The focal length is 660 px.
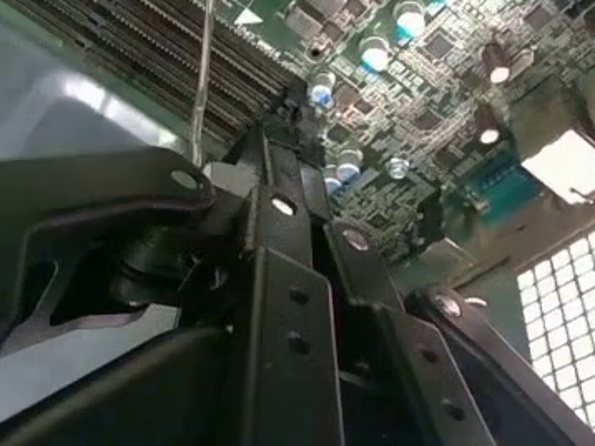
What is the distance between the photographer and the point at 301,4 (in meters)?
0.192

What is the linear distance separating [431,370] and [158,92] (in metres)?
0.158

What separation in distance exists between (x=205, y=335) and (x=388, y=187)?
0.164m

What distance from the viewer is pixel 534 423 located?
0.332ft

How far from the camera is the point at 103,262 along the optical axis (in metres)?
0.105

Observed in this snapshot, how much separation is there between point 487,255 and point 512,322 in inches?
1.11

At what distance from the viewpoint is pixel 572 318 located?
185mm

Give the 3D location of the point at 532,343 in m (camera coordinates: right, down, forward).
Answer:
(0.065, 0.033, 0.192)

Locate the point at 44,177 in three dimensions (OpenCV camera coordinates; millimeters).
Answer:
(-35, -6, 88)

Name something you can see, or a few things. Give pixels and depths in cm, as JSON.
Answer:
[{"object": "thin metal locking lever", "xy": [206, 47], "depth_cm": 20.2}]

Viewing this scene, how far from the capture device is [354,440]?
3.25 inches

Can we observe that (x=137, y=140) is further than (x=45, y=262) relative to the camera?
Yes

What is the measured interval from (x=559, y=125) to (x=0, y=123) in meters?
0.161

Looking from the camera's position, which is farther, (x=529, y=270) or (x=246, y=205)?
(x=529, y=270)

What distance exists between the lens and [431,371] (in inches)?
3.58

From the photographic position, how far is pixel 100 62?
0.702 ft

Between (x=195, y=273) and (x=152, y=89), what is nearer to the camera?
(x=195, y=273)

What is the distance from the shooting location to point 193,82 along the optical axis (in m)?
0.215
